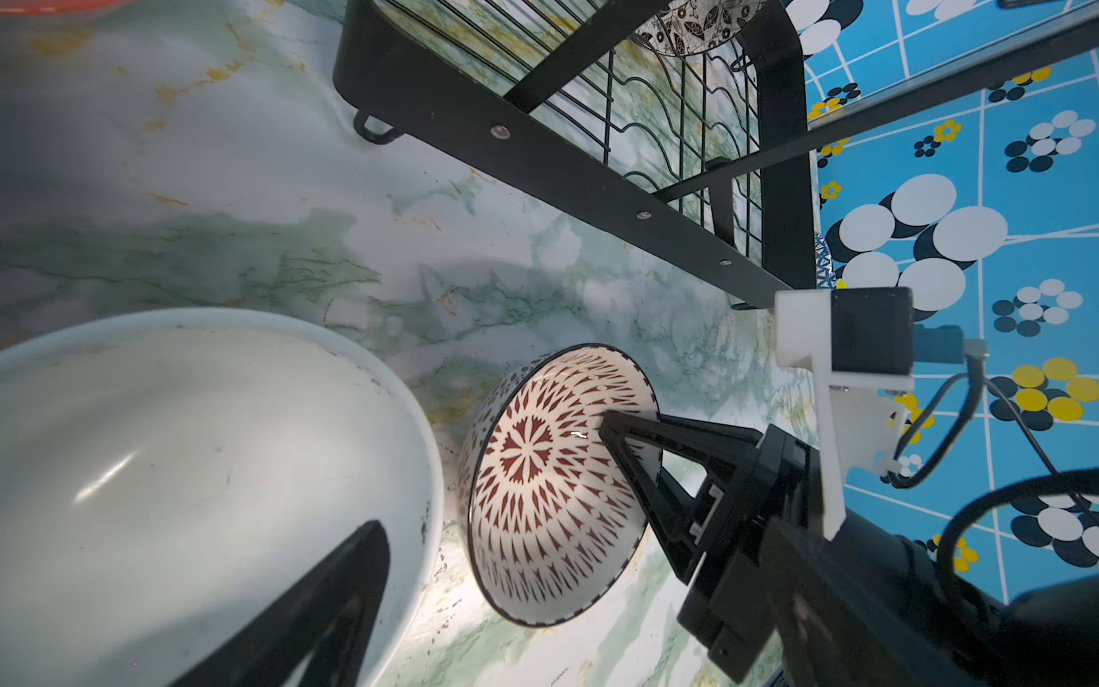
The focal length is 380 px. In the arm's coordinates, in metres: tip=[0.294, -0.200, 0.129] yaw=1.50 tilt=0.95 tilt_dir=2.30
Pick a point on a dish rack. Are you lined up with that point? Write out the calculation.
Dish rack: at (564, 173)
Where the gripper would land if lowered vertically: (451, 494)
Offset right in the picture ≈ 0.049 m
Offset up in the picture ≈ 0.132 m
Picture right, in the arm's axes = (cos(yaw), sin(yaw)) = (cos(1.50), sin(1.50)) = (0.071, 0.997)
Picture up, in the arm's axes = (-sin(yaw), cos(yaw)) = (-0.997, 0.071)
Move = offset right * picture right + offset up * picture up = 0.049 * (0.071, 0.997) + 0.132 * (-0.997, 0.071) = (-0.128, 0.058) m
Target = tip + move = (0.294, -0.200) + (-0.128, 0.058) = (0.166, -0.142) m
Distance to move = sqrt((-0.128)^2 + 0.058^2) = 0.141 m
Lined up (within 0.02 m)? 0.141 >= 0.02, so no
